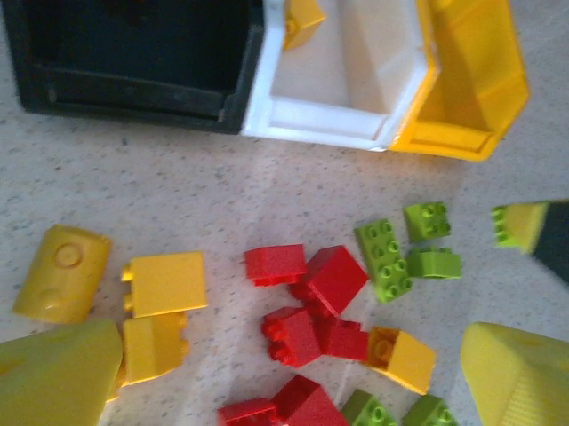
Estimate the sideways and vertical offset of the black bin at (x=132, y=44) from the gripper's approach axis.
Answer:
left 108mm / up 69mm
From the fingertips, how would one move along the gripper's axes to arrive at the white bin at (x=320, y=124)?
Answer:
right 21mm / up 17mm / forward 178mm
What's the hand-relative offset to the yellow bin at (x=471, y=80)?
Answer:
right 175mm / up 36mm / forward 290mm
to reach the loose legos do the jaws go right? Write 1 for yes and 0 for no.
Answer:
1
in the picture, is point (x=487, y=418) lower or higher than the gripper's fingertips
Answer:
lower
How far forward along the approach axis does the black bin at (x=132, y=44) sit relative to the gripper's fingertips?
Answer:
191mm
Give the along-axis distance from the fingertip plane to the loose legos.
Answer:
117mm
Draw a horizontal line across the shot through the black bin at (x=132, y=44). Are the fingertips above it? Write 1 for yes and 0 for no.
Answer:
0
